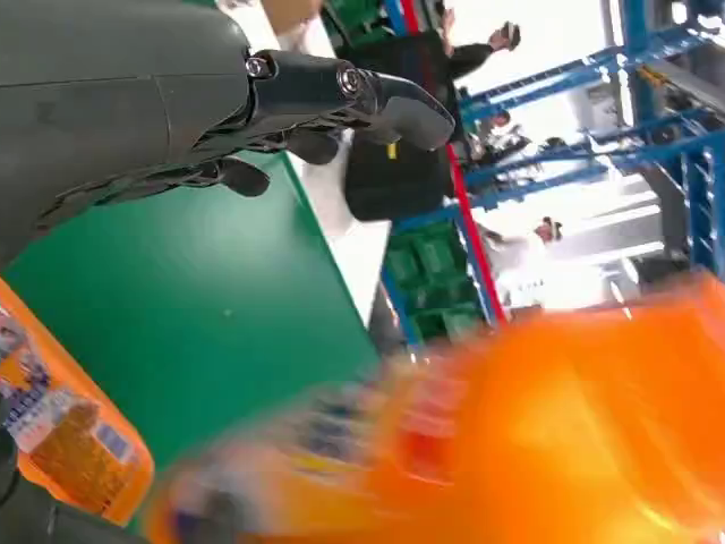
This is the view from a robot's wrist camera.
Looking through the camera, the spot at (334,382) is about 0.806 metres away.
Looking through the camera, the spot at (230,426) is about 0.532 metres away.
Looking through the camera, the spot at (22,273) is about 0.346 metres away.
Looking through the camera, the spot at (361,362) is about 0.933 metres away.
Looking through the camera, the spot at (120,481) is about 0.298 metres away.
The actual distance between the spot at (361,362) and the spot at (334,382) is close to 0.136 metres.
